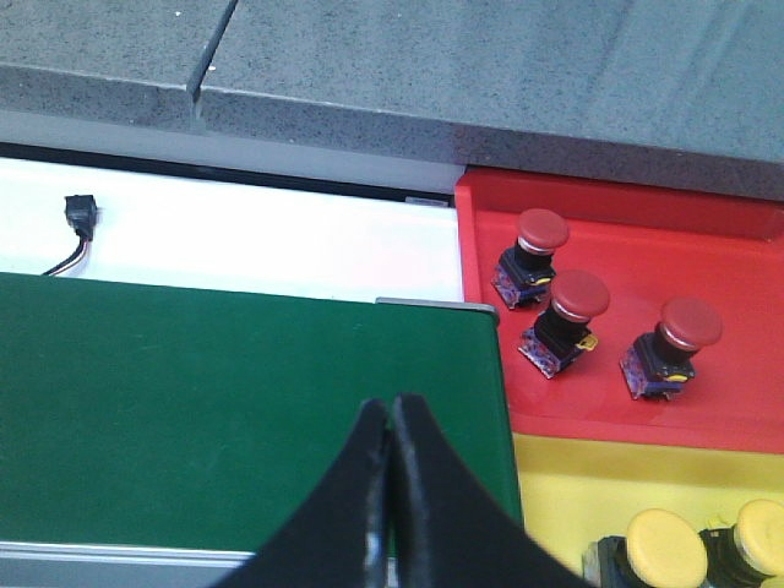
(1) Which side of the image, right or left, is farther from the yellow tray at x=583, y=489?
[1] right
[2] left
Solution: [2]
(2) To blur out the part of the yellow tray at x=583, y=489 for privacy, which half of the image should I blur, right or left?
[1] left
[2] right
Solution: [2]
